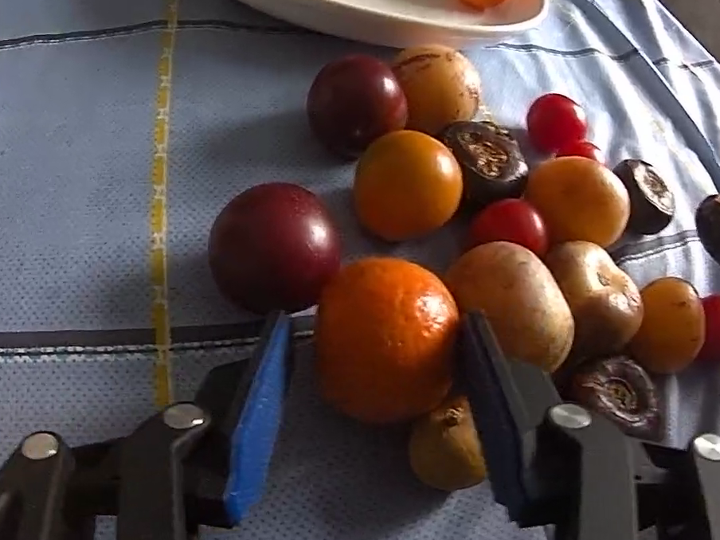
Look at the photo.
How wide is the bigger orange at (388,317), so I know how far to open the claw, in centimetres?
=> ~3.4 centimetres
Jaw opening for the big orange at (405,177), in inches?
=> ~1.5 inches
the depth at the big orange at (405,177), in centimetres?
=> ~16.1 centimetres
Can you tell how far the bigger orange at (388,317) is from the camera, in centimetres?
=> ~11.2 centimetres
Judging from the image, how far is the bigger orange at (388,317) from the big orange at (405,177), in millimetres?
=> ~61 millimetres
